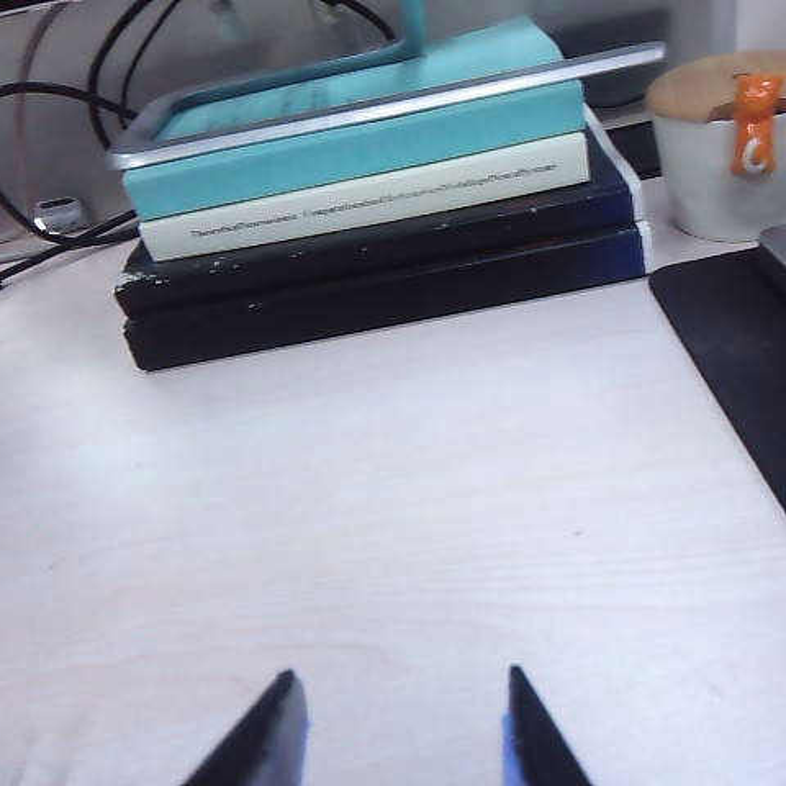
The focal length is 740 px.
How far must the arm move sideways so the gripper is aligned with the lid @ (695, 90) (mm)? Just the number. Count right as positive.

+116

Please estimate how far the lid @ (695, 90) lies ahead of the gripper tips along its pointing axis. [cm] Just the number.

36.7

